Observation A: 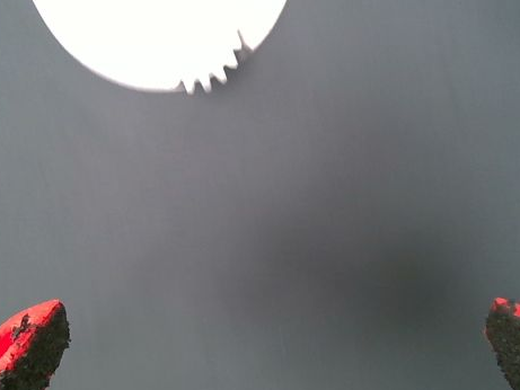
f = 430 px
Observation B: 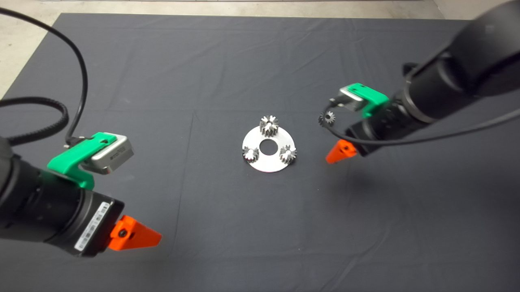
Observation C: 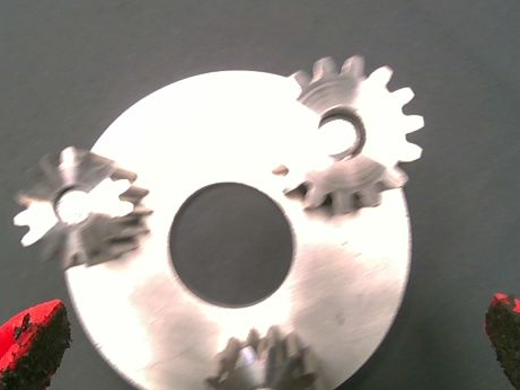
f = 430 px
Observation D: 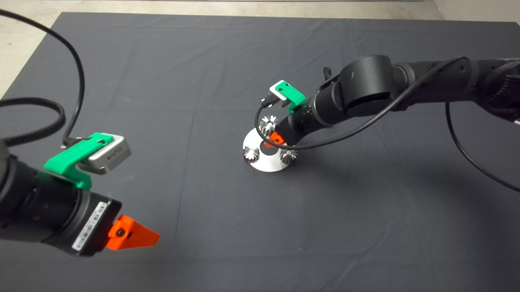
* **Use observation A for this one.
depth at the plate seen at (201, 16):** 8 inches.
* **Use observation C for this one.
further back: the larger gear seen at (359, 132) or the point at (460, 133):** The point at (460, 133).
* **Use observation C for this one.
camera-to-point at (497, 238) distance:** 7 inches.
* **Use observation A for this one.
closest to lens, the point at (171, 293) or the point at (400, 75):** The point at (400, 75).
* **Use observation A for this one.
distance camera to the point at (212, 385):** 9 inches.
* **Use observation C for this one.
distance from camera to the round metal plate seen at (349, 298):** 7 inches.
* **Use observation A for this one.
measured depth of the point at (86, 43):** 8 inches.
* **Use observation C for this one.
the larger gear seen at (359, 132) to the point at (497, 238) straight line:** 3 inches.
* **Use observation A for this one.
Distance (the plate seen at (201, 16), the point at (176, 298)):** 6 inches.
